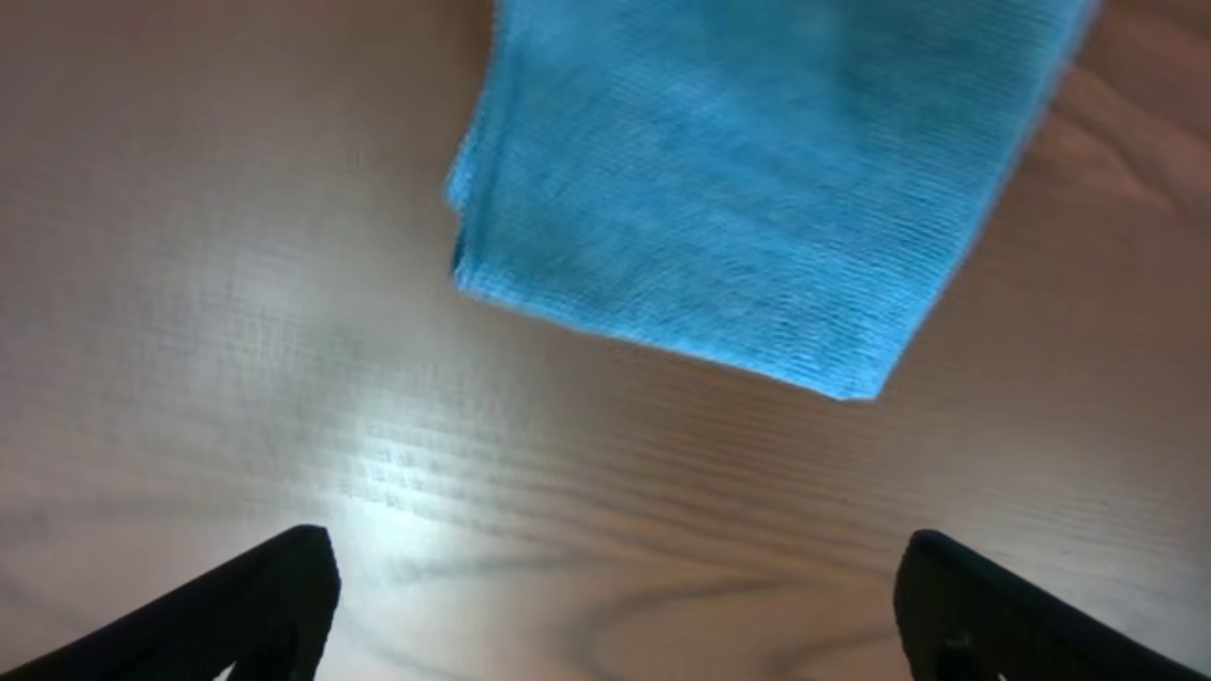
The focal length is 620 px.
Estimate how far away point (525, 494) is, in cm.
22.1
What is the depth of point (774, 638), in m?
0.26
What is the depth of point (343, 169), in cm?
17.6
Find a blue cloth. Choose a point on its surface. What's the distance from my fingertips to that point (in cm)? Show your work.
Where the fingertips would meet: pixel (604, 559), depth: about 9.5 cm
Blue cloth: pixel (733, 161), depth: about 17.0 cm
Forward = object depth - fingertip depth = 17.0 - 9.5 = 7.5 cm
Right of the fingertips: about 3.5 cm
Down from the fingertips: about -8.4 cm
Distance = sqrt(forward^2 + right^2 + down^2) = sqrt(7.5^2 + 3.5^2 + (-8.4)^2) = 11.8 cm
